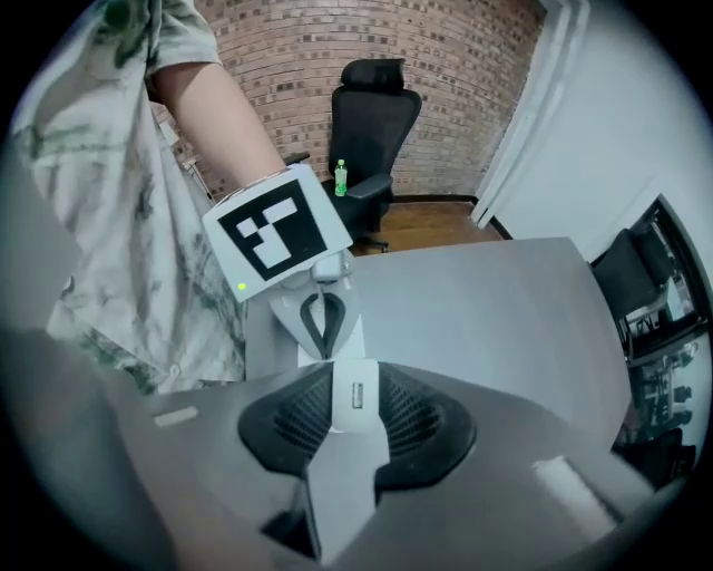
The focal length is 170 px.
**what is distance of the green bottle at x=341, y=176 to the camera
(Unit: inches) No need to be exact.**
about 29 inches

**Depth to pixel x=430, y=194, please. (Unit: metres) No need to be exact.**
about 1.36 metres

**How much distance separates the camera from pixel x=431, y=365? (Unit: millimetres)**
about 201 millimetres

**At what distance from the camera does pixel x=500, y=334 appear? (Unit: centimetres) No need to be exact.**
about 22 centimetres

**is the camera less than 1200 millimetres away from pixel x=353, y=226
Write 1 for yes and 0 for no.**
1

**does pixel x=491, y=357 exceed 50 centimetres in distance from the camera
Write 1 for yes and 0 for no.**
0

